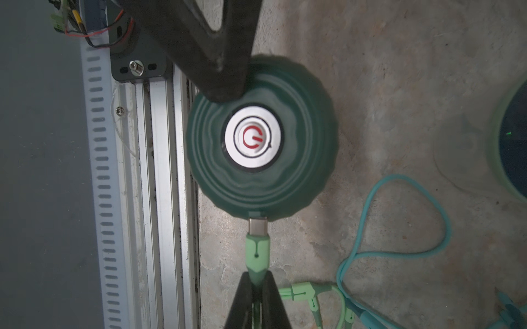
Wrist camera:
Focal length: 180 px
The straight-line distance between the gripper tips and the red power symbol is 7 cm.
